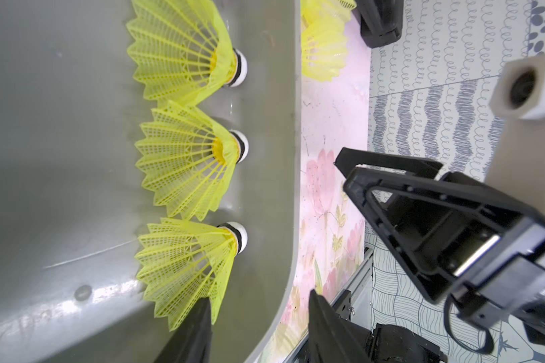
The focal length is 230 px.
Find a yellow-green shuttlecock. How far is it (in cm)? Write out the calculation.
Position in the image: (186, 258)
Edges: (138, 272), (228, 277)
Size in the image = √((228 − 138)² + (277 − 272)²) = 90 px
Actual size ≈ 5.9 cm
Depth = focal length × actual size / size in the image = 230 × 5.9 / 90 = 15.1 cm
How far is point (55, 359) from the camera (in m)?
0.114
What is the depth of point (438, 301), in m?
0.127
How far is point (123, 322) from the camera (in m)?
0.137
